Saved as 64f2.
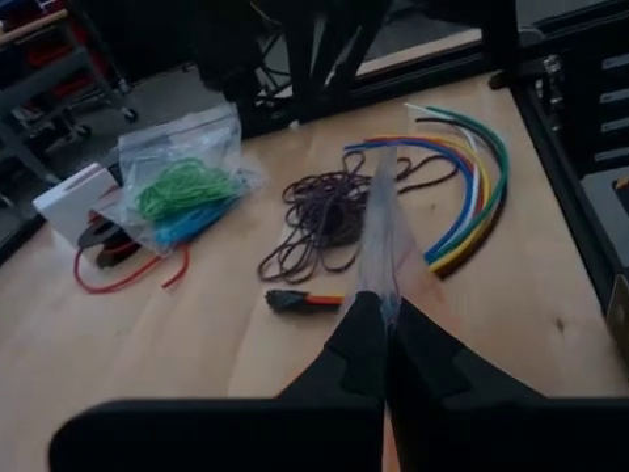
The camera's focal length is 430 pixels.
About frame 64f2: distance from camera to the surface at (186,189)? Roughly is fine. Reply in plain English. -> Around 0.49 m.
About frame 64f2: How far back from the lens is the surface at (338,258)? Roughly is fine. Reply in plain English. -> Approximately 0.37 m.
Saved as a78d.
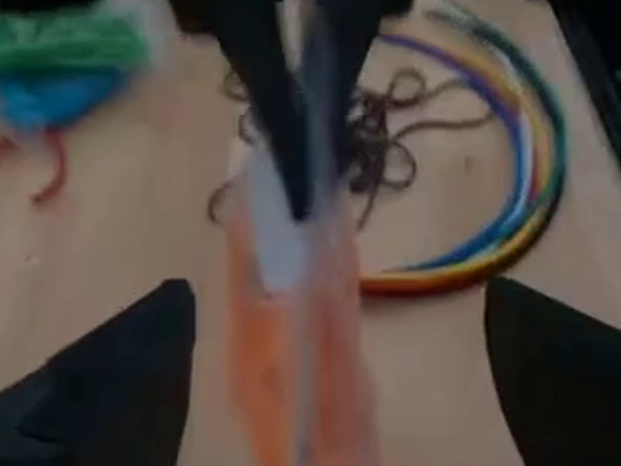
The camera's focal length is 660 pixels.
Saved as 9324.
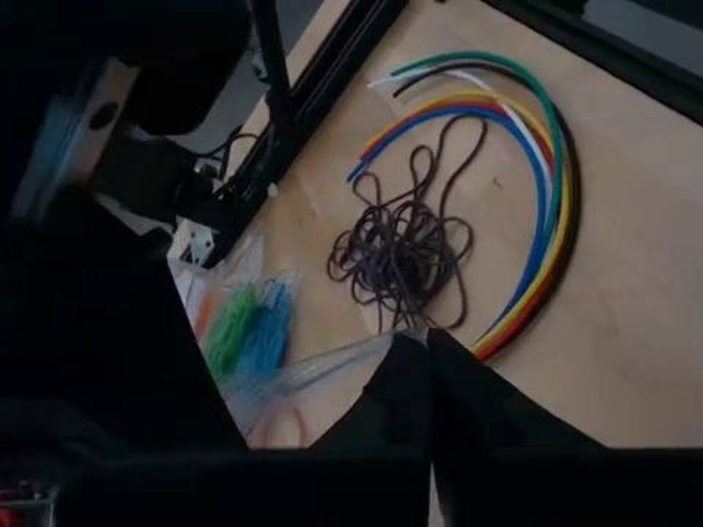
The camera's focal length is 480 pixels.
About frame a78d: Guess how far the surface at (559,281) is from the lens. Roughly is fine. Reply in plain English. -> The camera is 0.37 m from the surface at (559,281).
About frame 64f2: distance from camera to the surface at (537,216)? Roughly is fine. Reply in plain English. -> Roughly 0.31 m.
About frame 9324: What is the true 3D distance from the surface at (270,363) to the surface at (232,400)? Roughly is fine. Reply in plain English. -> Close to 0.05 m.
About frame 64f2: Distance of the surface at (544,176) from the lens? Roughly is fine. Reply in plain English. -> It's 0.35 m away.
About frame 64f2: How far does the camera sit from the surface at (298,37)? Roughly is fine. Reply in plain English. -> 0.25 m or so.
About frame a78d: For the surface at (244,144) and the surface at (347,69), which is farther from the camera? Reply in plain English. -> I'd go with the surface at (244,144).
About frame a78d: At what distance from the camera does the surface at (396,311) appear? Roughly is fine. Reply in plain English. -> Around 0.35 m.
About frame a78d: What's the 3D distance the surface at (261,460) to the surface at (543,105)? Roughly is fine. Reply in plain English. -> 0.31 m or so.
